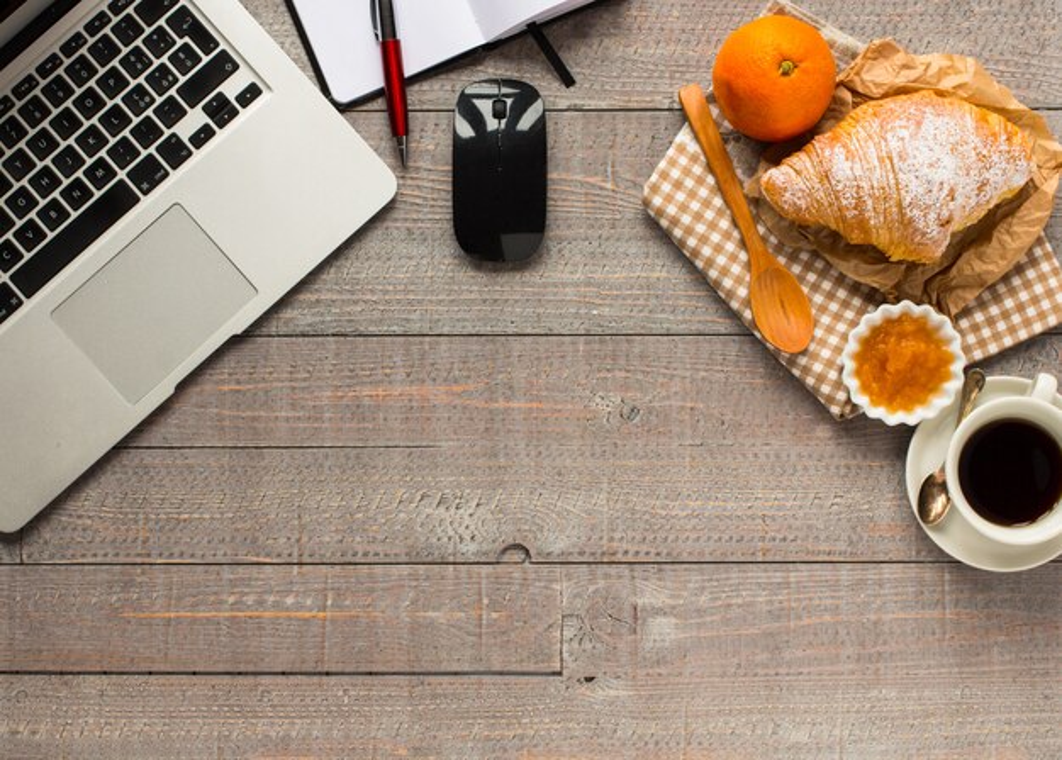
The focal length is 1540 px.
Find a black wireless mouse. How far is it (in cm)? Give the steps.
Location: (499, 170)
Edges: (499, 80), (499, 260)
Apparent span = 260 - 80 = 180 px
Physical span ≈ 11.3 cm
Depth = focal length × physical span / apparent span = 1540 × 11.3 / 180 = 96.7 cm
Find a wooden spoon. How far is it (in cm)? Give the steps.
Location: (767, 272)
Edges: (689, 85), (798, 350)
Apparent span = √((798 - 689)² + (350 - 85)²) = 287 px
Physical span ≈ 18.1 cm
Depth = focal length × physical span / apparent span = 1540 × 18.1 / 287 = 97.1 cm
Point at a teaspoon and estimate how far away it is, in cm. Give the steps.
Location: (937, 479)
Edges: (925, 525), (978, 370)
Apparent span = √((978 - 925)² + (525 - 370)²) = 164 px
Physical span ≈ 10.2 cm
Depth = focal length × physical span / apparent span = 1540 × 10.2 / 164 = 95.8 cm
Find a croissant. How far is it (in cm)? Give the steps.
Location: (903, 175)
Edges: (764, 195), (1028, 151)
Apparent span = √((1028 - 764)² + (195 - 151)²) = 268 px
Physical span ≈ 16.0 cm
Depth = focal length × physical span / apparent span = 1540 × 16.0 / 268 = 91.9 cm
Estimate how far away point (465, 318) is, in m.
1.00
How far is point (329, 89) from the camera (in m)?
0.98
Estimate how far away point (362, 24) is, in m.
0.98
